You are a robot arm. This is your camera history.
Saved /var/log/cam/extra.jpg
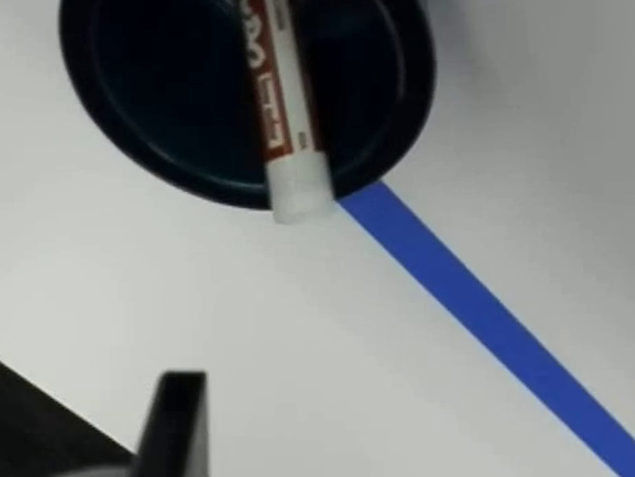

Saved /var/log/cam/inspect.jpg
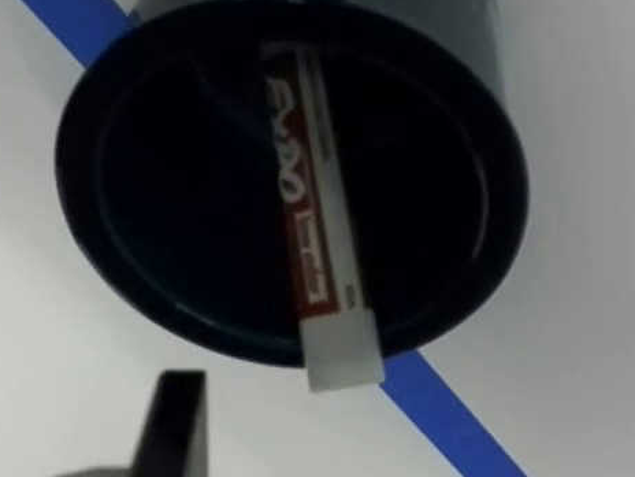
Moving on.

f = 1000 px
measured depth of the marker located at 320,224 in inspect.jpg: 23.7 cm
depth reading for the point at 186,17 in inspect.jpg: 19.5 cm
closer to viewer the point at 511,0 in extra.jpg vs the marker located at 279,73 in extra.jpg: the marker located at 279,73 in extra.jpg
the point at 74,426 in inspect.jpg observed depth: 43.3 cm
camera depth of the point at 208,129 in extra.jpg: 31.4 cm
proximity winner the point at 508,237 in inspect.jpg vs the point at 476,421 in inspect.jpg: the point at 508,237 in inspect.jpg
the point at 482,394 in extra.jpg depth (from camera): 50.9 cm
